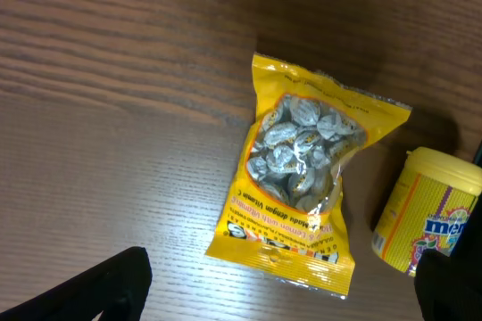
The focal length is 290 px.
the container located at <440, 185> approach depth from the jaw tips:
0.10 m.
the container located at <440, 185> sideways distance from gripper:
Right: 0.11 m.
